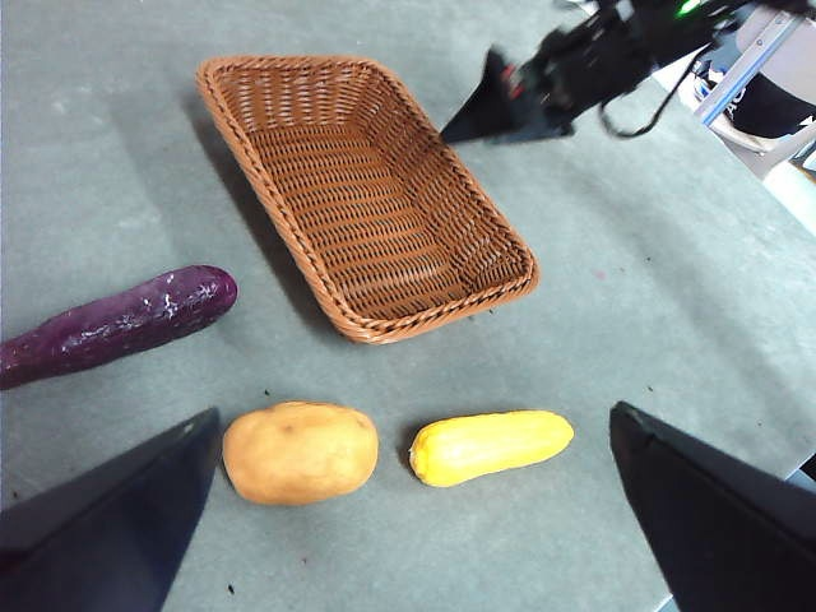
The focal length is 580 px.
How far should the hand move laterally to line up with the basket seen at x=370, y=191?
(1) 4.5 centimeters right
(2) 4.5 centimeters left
2

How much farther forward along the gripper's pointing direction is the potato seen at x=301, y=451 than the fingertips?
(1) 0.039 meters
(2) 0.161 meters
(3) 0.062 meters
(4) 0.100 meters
2

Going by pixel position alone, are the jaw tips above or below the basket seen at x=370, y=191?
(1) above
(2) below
2

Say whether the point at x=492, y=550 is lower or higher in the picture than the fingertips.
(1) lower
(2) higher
1

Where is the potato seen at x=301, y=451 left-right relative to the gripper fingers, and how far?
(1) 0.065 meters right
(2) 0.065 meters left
2

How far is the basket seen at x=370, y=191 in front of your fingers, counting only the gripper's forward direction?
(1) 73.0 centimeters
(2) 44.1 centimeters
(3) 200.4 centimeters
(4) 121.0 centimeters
2

